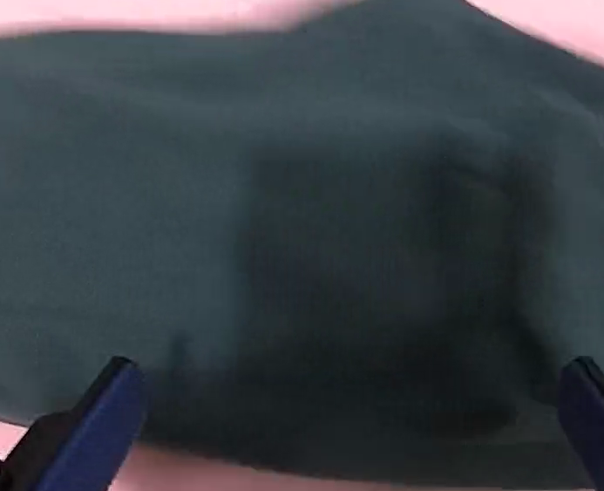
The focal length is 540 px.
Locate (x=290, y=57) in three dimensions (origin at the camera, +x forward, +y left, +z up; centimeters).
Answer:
(17.4, 0.4, 6.3)

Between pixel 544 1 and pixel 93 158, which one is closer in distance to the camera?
pixel 93 158

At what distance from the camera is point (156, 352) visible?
0.14 m

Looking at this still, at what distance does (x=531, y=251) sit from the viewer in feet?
0.48

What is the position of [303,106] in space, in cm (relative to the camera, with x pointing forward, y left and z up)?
(16.7, 0.0, 4.4)

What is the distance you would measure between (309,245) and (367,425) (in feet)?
0.17

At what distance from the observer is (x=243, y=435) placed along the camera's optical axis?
13.9 cm

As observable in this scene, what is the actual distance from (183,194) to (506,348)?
103 millimetres

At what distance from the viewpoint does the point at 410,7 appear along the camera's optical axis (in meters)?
0.18

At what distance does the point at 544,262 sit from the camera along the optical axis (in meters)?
0.15

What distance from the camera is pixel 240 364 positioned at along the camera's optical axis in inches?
5.63

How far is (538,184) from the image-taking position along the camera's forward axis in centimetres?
15.5

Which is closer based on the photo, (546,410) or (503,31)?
(546,410)

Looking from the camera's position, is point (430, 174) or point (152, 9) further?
point (152, 9)

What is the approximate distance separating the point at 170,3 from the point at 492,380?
0.19 meters

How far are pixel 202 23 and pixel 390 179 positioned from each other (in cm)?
10.9

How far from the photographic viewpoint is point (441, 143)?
0.519 feet

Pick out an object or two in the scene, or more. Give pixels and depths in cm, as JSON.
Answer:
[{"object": "folded dark teal cotton pants", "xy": [261, 226], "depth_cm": 15.3}]
